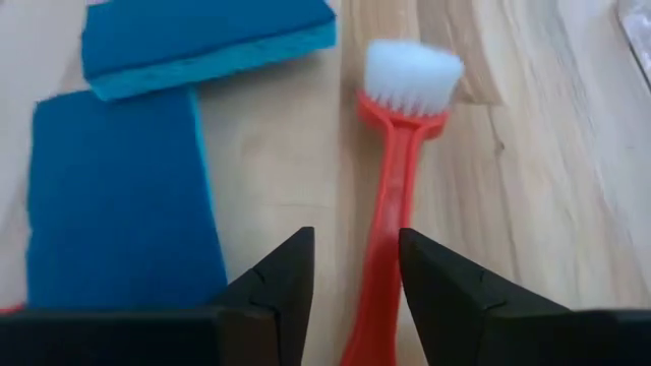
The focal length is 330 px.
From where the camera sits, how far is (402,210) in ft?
0.42

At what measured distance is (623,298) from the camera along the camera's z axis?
13.5 cm

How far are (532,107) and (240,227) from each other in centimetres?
15.7

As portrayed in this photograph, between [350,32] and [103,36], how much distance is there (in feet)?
0.40

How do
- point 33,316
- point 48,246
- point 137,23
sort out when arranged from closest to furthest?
point 33,316 → point 48,246 → point 137,23

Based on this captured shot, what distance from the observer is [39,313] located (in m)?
0.04

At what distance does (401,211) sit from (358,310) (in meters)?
0.04

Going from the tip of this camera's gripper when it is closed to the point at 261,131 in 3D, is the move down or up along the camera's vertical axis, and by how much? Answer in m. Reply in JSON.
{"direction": "up", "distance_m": 0.044}

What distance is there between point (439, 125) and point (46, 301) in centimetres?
16.1

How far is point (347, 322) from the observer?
0.12 meters

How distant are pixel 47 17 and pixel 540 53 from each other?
27.2 centimetres

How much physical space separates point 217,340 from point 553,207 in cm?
16.1

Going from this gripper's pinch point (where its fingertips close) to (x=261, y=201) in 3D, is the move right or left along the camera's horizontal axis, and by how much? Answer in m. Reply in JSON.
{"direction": "left", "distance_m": 0.037}

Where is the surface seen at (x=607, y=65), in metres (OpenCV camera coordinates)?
(0.158, -0.067, 0.183)

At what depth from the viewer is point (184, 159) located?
0.438 ft

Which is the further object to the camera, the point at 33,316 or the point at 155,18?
the point at 155,18

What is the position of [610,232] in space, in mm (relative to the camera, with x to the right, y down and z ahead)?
(128, 21, 145)

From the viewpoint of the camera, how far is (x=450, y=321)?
2.84 inches

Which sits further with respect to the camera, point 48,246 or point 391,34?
point 391,34

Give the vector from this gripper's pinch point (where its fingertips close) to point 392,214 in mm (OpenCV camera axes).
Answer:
(15, -8, 17)

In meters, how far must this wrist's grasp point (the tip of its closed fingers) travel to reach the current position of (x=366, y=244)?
0.03

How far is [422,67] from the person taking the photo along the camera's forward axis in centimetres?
13.9

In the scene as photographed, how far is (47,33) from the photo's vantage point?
0.570ft

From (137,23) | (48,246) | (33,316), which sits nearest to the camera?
(33,316)

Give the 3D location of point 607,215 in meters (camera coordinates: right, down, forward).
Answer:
(0.129, 0.013, 0.149)

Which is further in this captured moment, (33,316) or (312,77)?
(312,77)

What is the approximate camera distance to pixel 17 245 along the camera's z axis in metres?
0.13
